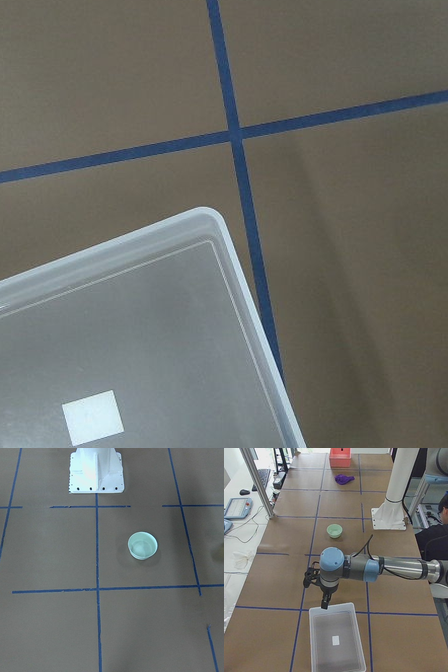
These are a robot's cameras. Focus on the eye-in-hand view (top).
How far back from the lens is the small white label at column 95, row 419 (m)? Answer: 0.380
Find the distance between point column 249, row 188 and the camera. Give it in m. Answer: 0.396
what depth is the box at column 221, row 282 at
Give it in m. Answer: 0.388
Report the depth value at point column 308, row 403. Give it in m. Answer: 0.384
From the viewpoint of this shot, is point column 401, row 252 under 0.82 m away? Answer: Yep.
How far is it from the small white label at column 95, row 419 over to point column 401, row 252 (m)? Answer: 0.284
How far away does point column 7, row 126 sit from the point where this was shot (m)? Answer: 0.397
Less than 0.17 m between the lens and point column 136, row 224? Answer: Nope.
